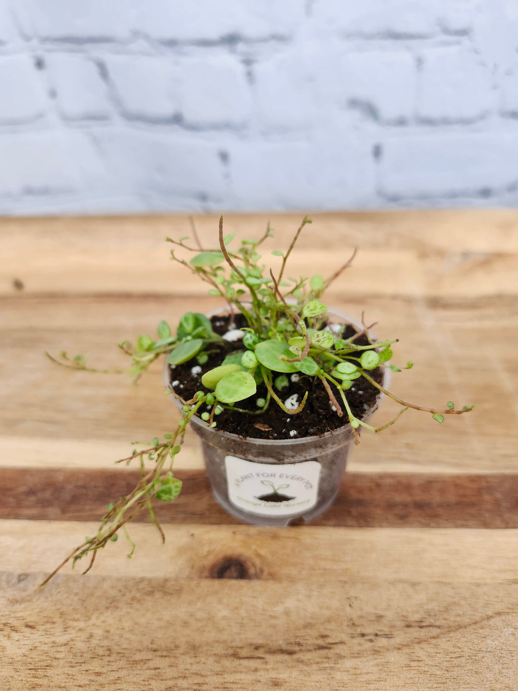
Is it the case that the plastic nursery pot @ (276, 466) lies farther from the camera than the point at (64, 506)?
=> No
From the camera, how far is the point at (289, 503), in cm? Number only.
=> 22.1
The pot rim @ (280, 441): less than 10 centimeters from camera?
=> No
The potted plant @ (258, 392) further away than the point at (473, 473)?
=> No
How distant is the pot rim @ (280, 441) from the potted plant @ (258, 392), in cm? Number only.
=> 2.2
